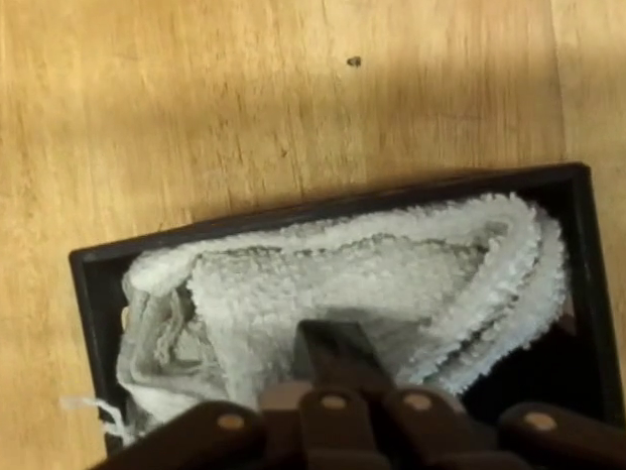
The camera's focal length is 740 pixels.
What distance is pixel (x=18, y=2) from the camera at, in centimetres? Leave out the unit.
33.3
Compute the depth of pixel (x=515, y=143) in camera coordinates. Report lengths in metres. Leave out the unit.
0.319
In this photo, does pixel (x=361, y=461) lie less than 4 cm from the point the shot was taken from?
No
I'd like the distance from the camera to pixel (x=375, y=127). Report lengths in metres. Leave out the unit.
0.323
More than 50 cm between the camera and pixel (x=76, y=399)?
No
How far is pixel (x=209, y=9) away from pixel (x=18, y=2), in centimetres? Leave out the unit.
9.1
